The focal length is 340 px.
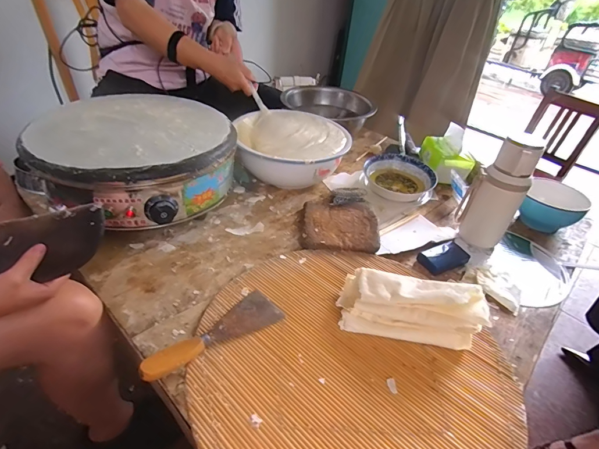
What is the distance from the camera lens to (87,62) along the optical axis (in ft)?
3.65

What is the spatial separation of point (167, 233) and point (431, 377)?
0.50 meters

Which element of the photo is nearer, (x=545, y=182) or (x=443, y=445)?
(x=443, y=445)

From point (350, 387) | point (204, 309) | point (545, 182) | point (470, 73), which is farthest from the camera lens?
point (470, 73)

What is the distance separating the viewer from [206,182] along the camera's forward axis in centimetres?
64.7

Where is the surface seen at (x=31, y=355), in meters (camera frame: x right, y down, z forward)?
(-0.356, 0.174, 0.459)

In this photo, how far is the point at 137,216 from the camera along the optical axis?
0.61 metres

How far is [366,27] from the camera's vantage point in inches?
73.31

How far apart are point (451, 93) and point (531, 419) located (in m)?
1.10

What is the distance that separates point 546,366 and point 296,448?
1.02 m

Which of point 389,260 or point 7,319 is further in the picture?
point 389,260

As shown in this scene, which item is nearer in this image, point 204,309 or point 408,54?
point 204,309

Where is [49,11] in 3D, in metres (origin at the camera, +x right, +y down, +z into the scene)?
(-0.831, -0.707, 1.148)

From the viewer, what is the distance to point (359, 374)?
45.4 cm

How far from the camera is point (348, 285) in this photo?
1.797ft

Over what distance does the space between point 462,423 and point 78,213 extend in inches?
21.63

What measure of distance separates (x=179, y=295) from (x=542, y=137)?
5.231 feet

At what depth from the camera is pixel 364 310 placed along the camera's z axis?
1.646 feet

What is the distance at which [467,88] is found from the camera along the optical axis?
1297 millimetres

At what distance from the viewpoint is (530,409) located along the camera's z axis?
0.94 meters

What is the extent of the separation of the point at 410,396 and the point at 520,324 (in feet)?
0.83

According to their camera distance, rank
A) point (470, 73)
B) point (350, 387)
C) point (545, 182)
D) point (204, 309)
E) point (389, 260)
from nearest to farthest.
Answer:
point (350, 387) < point (204, 309) < point (389, 260) < point (545, 182) < point (470, 73)

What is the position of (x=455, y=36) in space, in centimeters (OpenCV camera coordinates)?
(55.1, -66.4, 122.1)
